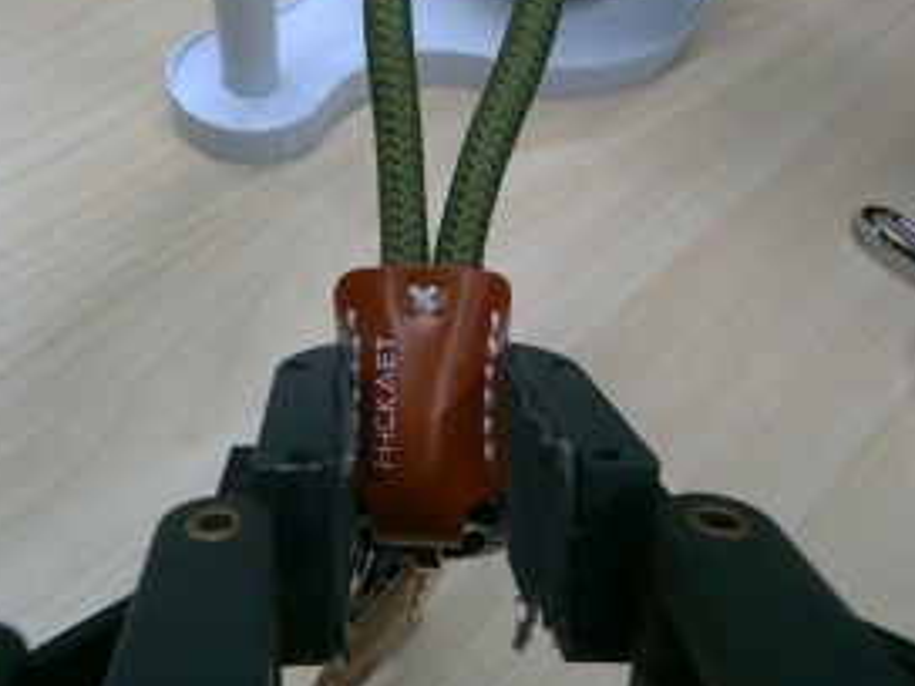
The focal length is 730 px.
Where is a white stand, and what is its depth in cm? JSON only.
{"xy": [250, 122], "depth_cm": 24.6}
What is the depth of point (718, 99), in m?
0.291
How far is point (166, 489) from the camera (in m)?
0.198
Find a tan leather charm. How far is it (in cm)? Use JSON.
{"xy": [418, 311], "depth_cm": 8.8}
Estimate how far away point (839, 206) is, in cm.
26.9
